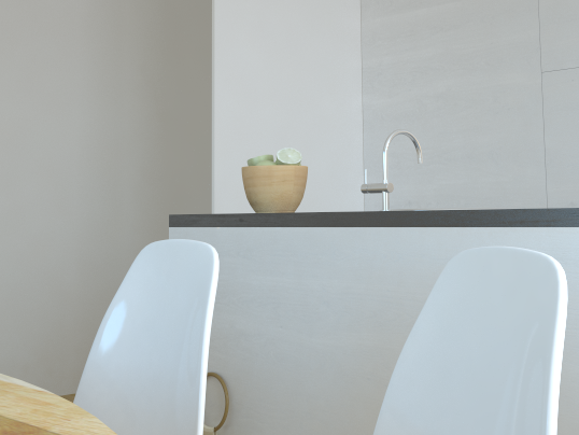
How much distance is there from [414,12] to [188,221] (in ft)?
7.06

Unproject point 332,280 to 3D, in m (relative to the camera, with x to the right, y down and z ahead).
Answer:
(0.11, 0.16, 2.53)

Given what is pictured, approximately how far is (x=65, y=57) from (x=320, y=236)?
3.19 metres

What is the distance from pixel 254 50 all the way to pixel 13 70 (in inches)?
57.7

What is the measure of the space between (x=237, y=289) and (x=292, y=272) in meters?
0.25

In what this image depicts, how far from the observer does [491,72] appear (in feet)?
14.1

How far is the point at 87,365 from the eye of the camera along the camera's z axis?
1933mm

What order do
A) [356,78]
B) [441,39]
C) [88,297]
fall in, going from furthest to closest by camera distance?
[88,297], [356,78], [441,39]

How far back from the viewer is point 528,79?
4.16m

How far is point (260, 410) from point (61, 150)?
2.95 meters

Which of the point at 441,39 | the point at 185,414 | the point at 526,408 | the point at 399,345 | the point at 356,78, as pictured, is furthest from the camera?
the point at 356,78

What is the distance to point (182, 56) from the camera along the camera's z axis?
5.82 meters

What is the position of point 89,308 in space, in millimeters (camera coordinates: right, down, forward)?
(-1102, 493, 5426)

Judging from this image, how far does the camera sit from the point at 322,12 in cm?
474

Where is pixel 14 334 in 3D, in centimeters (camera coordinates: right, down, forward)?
(-143, 60, 514)

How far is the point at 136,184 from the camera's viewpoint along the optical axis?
562cm

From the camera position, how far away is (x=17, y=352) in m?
5.15

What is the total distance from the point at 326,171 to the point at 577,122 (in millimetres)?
1304

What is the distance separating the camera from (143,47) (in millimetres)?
5641

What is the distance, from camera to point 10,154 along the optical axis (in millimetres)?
5100

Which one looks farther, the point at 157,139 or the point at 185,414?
the point at 157,139

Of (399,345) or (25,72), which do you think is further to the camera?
(25,72)

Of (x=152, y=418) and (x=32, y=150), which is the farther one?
(x=32, y=150)
